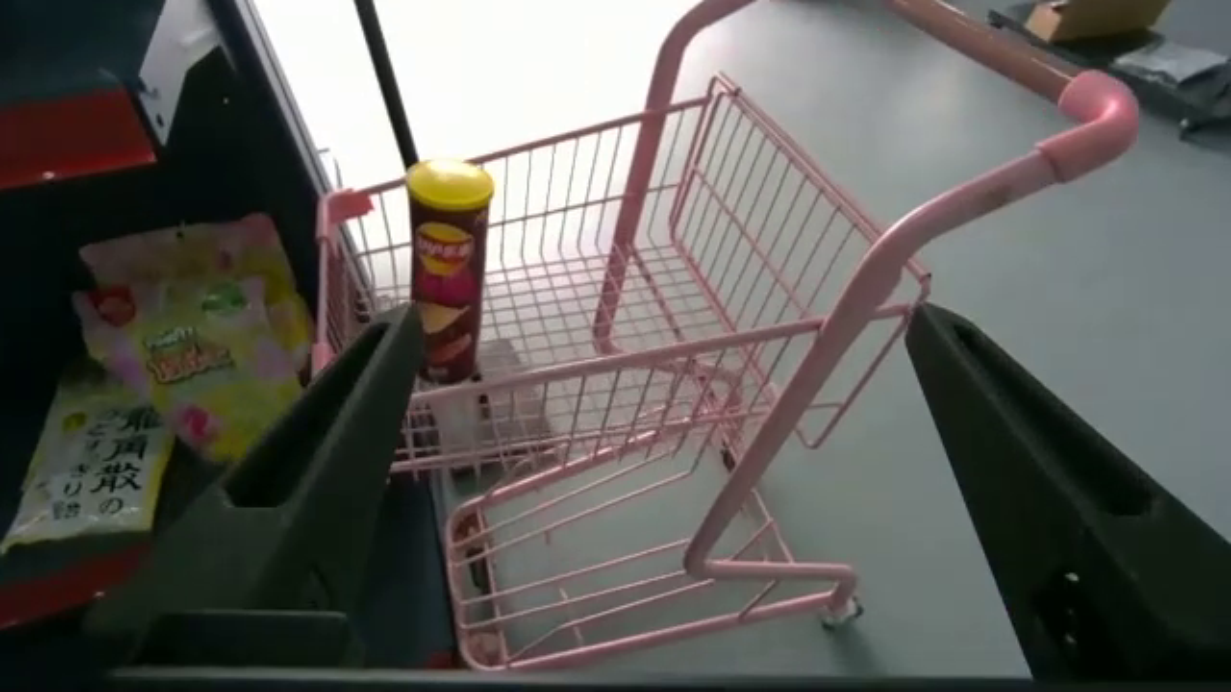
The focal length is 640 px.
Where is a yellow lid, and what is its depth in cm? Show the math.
Position in the image: (451, 185)
Opposite edges: (408, 185), (493, 185)
Size in the image = 493 - 408 = 85 px
Real size ≈ 6.3 cm
Depth = focal length · real size / size in the image = 640 · 6.3 / 85 = 47.4 cm
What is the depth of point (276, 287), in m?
0.677
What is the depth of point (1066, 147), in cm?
40.2
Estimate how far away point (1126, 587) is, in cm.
6.8
